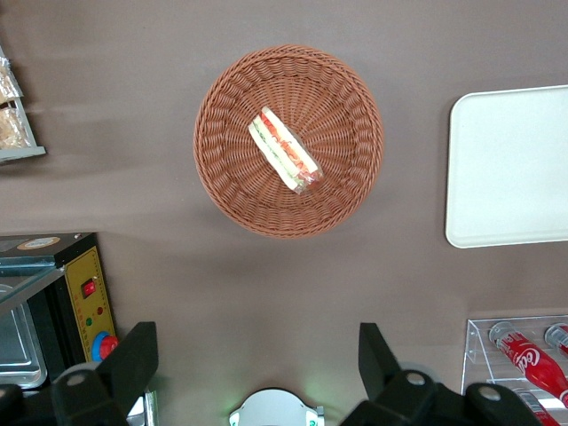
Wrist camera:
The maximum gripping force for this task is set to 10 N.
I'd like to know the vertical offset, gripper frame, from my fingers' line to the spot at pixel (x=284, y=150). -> 0.092 meters up
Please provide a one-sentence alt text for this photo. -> A robot gripper's view of a grey surface holding a wicker basket with a wrapped food item, a white tray, a black and yellow appliance, and red bottles in a clear container.
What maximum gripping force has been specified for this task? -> 10 N
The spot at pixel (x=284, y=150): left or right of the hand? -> right
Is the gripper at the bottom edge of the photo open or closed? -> The gripper is open, with a wide gap between its two black jaws.
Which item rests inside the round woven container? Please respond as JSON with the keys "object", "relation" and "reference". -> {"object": "wrapped food item", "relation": "in", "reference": "round wicker basket"}
